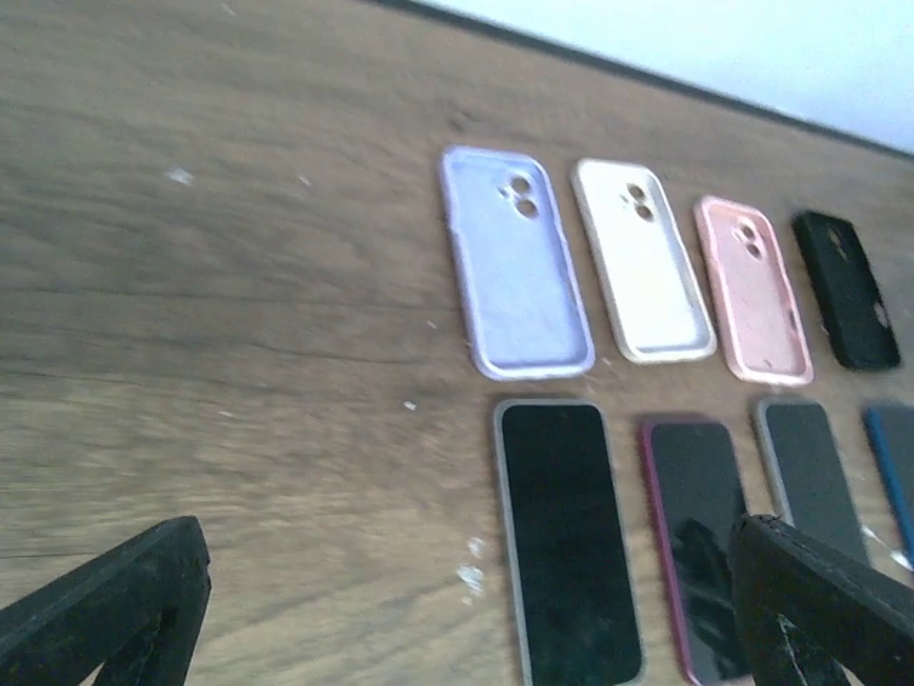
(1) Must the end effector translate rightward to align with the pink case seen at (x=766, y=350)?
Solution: Yes.
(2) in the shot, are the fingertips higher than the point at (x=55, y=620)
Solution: Yes.
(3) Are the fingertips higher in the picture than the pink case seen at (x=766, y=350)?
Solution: No.
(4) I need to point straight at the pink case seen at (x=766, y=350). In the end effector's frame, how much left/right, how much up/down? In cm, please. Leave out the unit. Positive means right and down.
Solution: [22.9, 10.7]
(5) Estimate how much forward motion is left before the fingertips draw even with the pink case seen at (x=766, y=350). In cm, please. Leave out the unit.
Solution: 30.9
